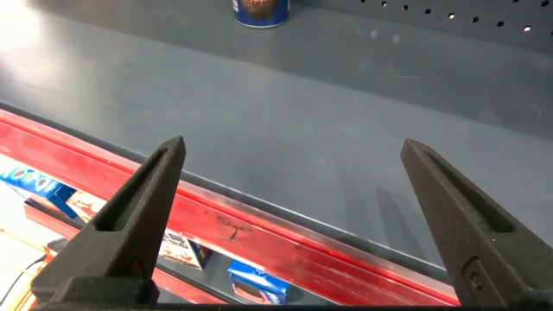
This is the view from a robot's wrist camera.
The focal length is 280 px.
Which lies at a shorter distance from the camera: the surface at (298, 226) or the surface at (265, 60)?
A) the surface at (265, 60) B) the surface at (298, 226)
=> B)
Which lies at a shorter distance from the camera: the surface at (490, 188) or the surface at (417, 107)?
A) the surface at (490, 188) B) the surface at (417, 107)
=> A)
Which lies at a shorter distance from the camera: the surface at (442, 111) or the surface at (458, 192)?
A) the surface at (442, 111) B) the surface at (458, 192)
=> B)
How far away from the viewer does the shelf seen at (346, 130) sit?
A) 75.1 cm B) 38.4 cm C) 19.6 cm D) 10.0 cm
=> C)
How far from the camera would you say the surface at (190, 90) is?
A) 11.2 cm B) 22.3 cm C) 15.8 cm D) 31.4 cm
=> B)
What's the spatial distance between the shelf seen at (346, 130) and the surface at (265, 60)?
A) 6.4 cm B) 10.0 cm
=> B)
